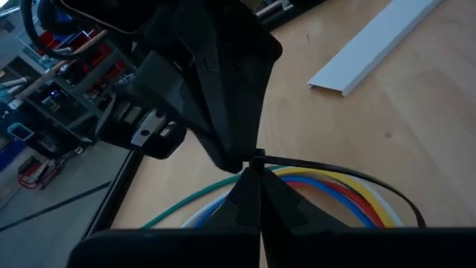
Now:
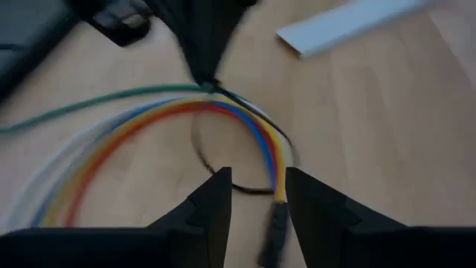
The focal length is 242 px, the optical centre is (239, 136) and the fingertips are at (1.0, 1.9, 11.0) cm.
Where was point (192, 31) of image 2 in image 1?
[213, 123]
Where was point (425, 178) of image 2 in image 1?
out of view
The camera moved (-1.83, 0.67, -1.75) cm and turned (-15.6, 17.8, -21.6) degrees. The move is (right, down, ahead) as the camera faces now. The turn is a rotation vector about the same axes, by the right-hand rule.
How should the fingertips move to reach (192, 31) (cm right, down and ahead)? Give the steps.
Match in image 1: (213, 123)
Lens distortion: small
Without the rotation = (213, 123) rotated by (15.6, -17.8, 21.6) degrees = (150, 25)
Disparity in x = 150 - 192 = -42 px
Pixels from centre = 150 - 239 = -89 px
Depth = (focal length × move right - pixels from centre × move ahead) / disparity = (242 × (-1.83) - (-89) × (-1.75)) / (-42) = (-442.86 - 155.75) / (-42) = -598.61 / (-42) = 14.3 cm
Right of the camera = (x - centre x) × depth / focal length = (192 - 239) × 14.3 / 242 = -2.8 cm
Down from the camera = (y - centre y) × depth / focal length = (31 - 136) × 14.3 / 242 = -6.2 cm
From the fingertips = (right, down, depth) - fingertips = (-2.8, -6.2, 14.3) - (1.0, 1.9, 11.0) = (-3.8, -8.1, 3.3) cm
If I closed now, would that point be between the fingertips? no
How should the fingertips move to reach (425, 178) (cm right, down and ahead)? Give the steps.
Match in image 1: out of view, so can't triangulate
Depth ≈ 17.8 cm
Right of the camera ≈ 13.9 cm
Down from the camera ≈ 3.1 cm
From the fingertips = (right, down, depth) - fingertips = (13.9, 3.1, 17.8) - (1.0, 1.9, 11.0) = (12.9, 1.2, 6.8) cm
If I closed now, would that point be between the fingertips? no
